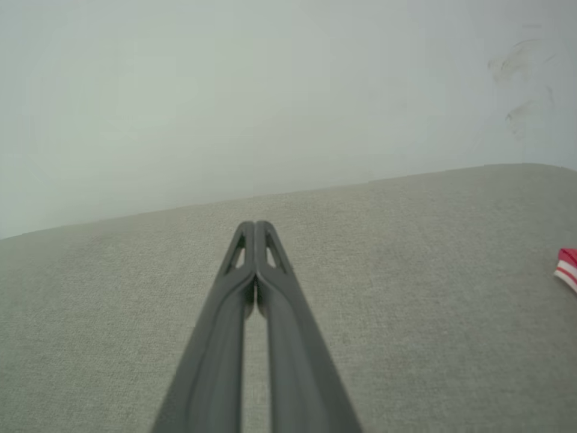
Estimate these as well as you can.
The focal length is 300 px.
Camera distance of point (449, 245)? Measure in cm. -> 30.4 centimetres
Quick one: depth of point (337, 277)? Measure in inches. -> 11.1 inches
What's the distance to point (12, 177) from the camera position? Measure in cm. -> 69.9 centimetres
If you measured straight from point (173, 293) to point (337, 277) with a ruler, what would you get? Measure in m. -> 0.166 metres
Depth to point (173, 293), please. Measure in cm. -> 29.2 centimetres
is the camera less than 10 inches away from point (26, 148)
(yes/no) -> no
